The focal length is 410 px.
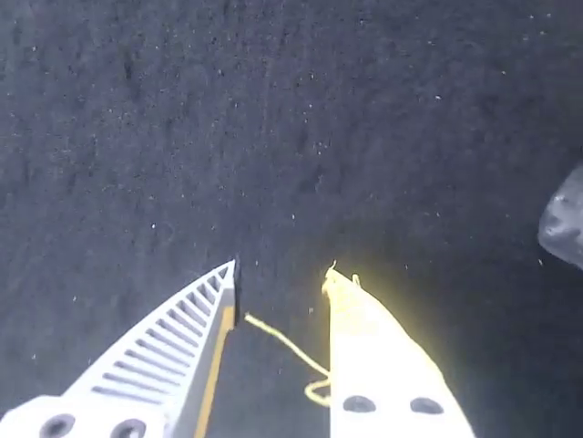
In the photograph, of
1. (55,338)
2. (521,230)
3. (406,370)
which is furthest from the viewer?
(55,338)

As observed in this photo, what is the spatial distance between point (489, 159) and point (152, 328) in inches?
5.44

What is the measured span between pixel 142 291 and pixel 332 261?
0.275 feet

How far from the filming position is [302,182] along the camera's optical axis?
0.175 meters

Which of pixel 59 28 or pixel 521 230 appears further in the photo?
pixel 59 28

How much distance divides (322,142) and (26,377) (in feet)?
0.553

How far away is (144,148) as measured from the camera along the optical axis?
0.623 feet

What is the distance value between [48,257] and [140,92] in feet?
0.286

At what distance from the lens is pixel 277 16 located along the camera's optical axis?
187 millimetres

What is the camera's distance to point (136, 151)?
19.0 centimetres

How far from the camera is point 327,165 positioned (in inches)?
6.84

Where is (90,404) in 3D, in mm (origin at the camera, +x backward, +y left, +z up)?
(-74, 34, -34)

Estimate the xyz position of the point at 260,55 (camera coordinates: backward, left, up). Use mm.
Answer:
(-186, 9, 70)

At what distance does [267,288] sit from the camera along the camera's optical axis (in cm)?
17.2

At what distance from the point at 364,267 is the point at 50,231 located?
0.144 m

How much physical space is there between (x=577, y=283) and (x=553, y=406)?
0.045 metres

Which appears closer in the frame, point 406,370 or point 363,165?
point 406,370

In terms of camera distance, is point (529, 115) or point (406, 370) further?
point (529, 115)

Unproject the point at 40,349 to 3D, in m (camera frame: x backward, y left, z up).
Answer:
(-0.187, 0.108, -0.061)

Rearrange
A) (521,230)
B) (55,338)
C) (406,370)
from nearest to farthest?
(406,370) → (521,230) → (55,338)

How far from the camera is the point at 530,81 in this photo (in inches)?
6.44

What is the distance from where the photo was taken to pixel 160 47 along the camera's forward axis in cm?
19.5

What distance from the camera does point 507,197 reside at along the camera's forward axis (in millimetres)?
160
